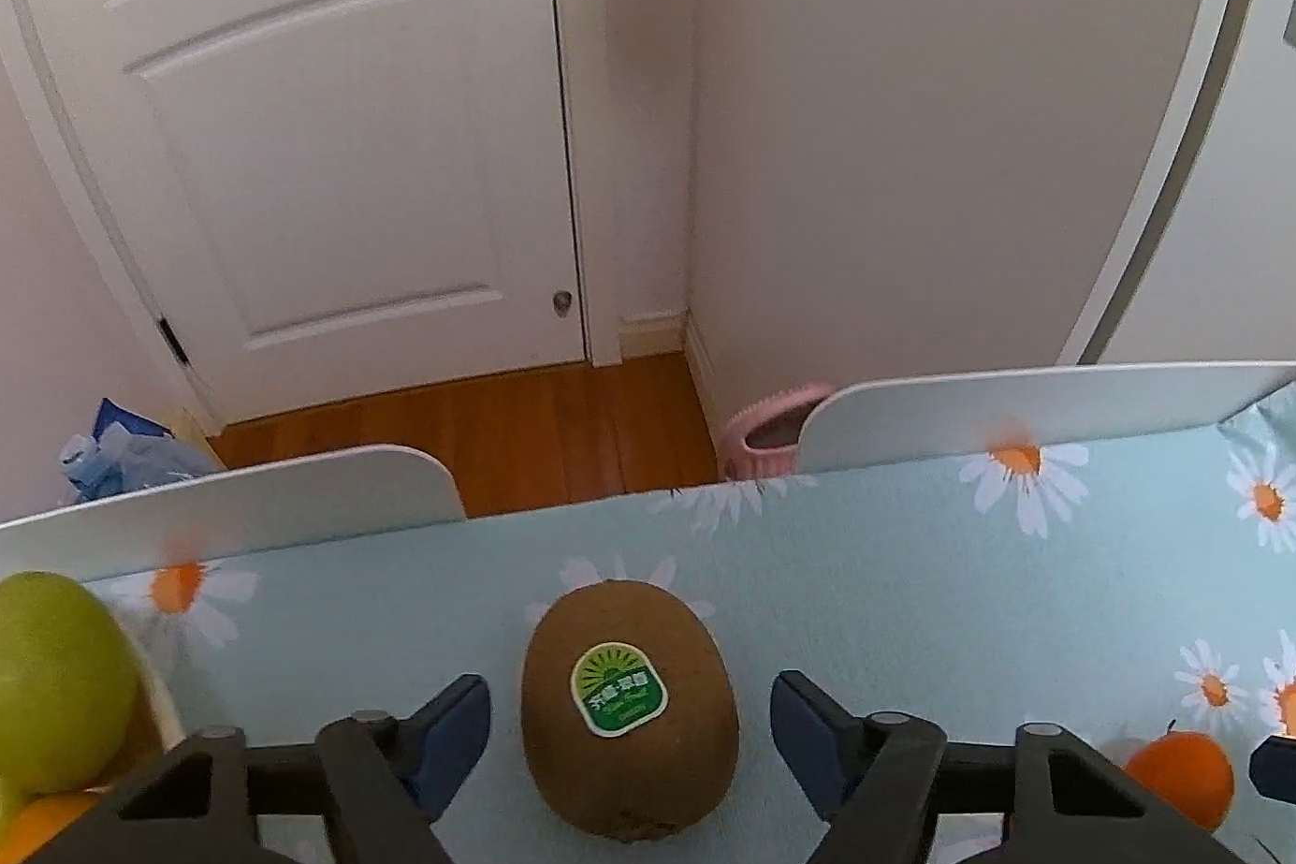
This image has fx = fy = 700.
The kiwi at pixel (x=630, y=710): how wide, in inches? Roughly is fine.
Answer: Looks like 2 in.
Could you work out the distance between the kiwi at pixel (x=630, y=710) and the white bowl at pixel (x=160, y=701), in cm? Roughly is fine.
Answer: Roughly 12 cm.
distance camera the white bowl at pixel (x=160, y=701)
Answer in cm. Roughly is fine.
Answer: 14 cm, roughly.
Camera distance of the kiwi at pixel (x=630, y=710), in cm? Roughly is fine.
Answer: 14 cm or so.
